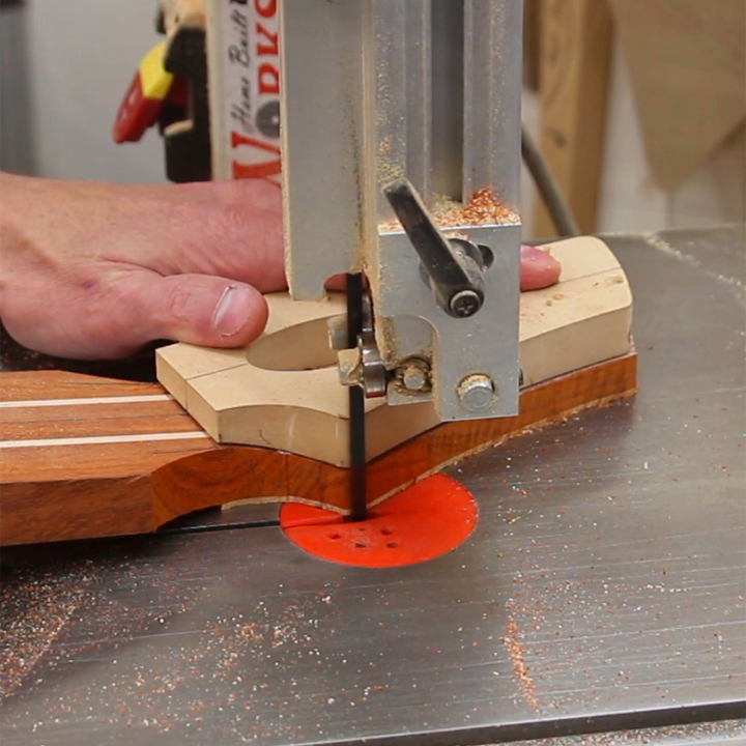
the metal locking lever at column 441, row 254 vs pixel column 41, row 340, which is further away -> pixel column 41, row 340
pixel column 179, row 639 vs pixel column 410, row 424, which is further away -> pixel column 410, row 424
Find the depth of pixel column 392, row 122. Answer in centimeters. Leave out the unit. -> 57.8
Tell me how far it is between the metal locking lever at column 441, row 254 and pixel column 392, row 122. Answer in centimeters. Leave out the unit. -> 5.2
